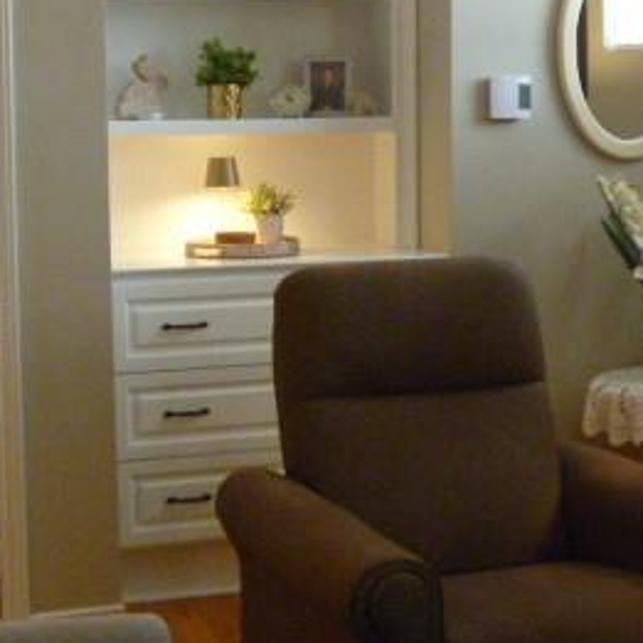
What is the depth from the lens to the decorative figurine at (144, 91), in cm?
473.7
